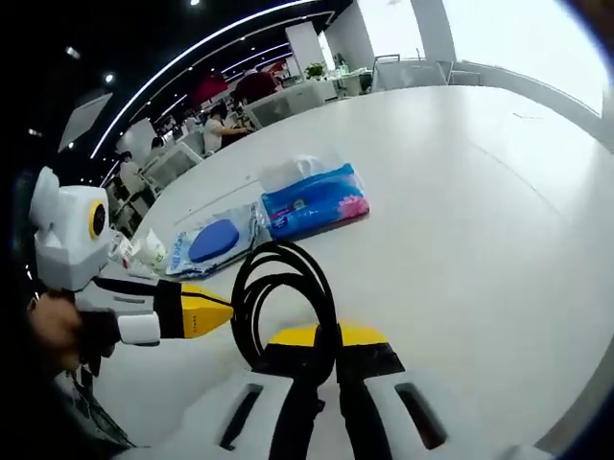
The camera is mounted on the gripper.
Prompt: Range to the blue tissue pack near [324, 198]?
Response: 27.2 centimeters

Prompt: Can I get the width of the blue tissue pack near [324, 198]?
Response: 7.1 centimeters

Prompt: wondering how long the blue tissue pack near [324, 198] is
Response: 13.2 centimeters

